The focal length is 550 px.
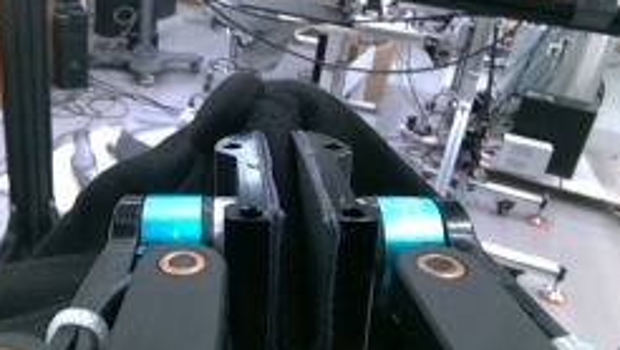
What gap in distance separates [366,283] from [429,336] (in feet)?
0.066

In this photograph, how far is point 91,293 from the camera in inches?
2.64

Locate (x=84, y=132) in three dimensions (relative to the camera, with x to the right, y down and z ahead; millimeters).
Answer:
(-954, -181, 2199)

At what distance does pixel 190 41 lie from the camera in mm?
4032

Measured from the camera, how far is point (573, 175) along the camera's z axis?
285.3 centimetres

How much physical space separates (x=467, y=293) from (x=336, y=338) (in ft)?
0.079

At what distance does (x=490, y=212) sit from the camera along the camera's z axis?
8.084ft

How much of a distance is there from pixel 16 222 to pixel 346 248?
4.516ft

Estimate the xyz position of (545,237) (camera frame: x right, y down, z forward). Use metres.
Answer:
(0.922, 0.247, 2.354)

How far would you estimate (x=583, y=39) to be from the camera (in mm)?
2797

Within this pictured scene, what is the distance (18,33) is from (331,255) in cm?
119.0

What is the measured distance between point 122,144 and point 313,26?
847 mm

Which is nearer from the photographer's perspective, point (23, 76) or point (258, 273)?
point (258, 273)

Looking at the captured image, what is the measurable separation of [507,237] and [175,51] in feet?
8.079

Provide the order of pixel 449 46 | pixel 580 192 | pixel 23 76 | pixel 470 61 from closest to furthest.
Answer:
pixel 23 76 < pixel 449 46 < pixel 470 61 < pixel 580 192

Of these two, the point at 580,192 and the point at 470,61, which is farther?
the point at 580,192

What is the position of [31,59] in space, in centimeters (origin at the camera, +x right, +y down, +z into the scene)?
(-59.6, -24.9, 108.9)

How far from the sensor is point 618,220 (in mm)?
2621

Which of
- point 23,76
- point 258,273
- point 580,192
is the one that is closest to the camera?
point 258,273

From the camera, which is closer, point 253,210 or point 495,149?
point 253,210

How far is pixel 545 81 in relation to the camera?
2928mm

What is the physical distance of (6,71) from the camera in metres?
1.091

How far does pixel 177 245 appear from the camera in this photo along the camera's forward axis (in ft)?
0.239
